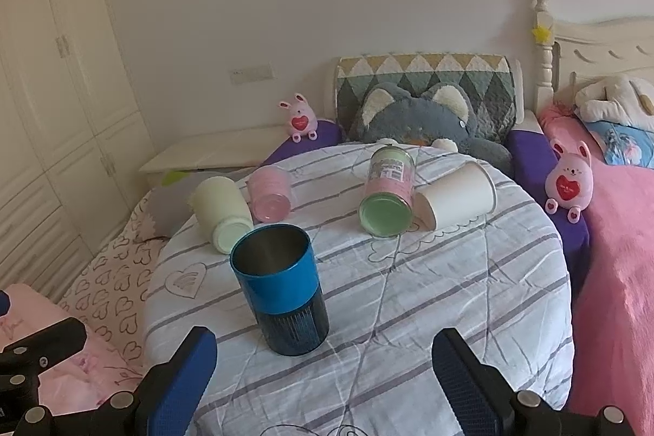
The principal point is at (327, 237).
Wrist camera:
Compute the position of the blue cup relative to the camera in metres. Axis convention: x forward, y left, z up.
(0.249, 0.031, -0.033)
